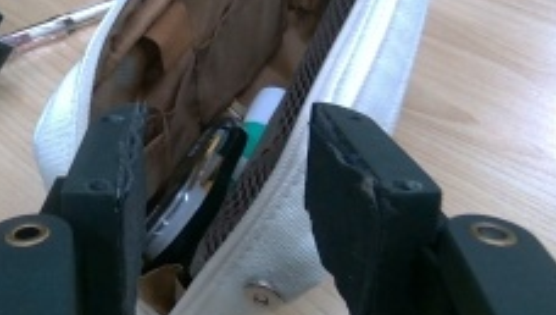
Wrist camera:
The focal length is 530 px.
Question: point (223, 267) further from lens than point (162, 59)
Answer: nope

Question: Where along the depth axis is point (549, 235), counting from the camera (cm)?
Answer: ~25.6 centimeters

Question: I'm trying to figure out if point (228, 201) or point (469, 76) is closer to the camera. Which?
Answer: point (228, 201)

